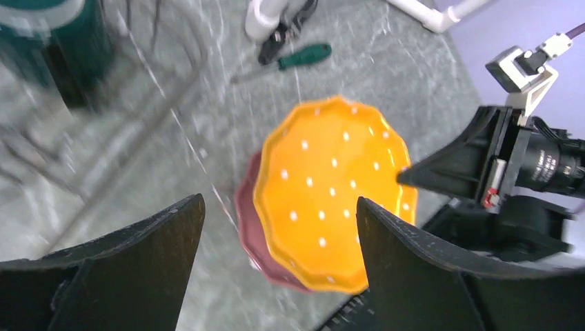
[request] Does the dish rack located at (74, 147) have to shift right or left so it's in the horizontal middle of the photo?
[reply] Right.
[request] Straight-line check: does the orange plate located at (336, 152) lie more than 10 cm from the fingertips? Answer yes or no.
[reply] Yes.
[request] Where the dish rack located at (74, 147) is the reference, is the pink plate located at (252, 239) right or left of it in the photo?
[reply] Right.
